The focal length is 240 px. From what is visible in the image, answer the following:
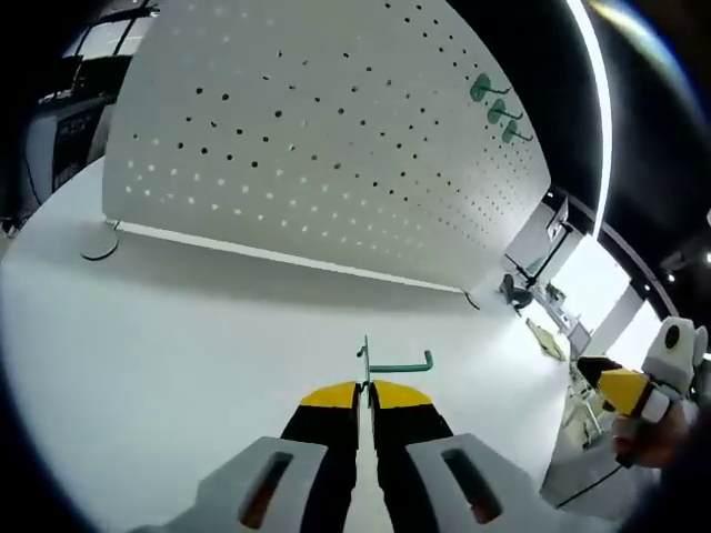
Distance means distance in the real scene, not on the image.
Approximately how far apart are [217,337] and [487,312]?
1.930 feet

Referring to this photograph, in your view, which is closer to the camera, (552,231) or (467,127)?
(467,127)

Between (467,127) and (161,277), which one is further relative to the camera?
(467,127)

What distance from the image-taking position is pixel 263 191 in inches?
8.15

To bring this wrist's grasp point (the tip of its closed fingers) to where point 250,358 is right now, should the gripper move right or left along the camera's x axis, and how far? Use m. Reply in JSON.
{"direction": "left", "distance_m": 0.081}

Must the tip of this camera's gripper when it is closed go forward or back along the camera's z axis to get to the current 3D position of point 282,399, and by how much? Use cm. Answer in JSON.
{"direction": "forward", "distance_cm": 1.9}

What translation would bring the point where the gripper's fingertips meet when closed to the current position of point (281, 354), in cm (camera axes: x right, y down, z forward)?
(-6.1, 1.6, 5.0)

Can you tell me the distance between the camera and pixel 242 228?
22.3cm

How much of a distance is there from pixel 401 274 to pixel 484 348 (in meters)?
0.21

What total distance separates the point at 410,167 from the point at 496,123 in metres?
0.16

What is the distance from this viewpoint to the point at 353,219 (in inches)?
10.81

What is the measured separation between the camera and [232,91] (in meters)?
0.13

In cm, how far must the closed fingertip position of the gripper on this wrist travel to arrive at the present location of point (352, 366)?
8.7

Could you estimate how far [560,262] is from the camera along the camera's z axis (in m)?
3.64

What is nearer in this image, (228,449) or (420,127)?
(228,449)

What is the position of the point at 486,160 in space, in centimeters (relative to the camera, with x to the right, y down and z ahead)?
(18.7, -16.6, 28.5)

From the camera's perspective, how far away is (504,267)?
182.8cm

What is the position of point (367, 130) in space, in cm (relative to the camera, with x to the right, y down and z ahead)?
(0.7, -14.1, 20.4)

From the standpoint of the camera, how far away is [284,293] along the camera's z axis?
9.15 inches

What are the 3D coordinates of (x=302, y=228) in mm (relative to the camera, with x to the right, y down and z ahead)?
(-65, -49, 254)

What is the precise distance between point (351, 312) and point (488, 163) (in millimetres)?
294

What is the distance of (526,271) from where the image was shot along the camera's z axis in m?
1.73

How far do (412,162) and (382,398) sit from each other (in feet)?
0.81

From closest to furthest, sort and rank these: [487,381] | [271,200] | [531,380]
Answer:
[271,200] < [487,381] < [531,380]

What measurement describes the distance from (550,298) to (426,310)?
12.078ft

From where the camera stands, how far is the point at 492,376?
310mm

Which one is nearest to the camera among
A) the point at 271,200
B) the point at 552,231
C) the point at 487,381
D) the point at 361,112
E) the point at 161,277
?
the point at 161,277
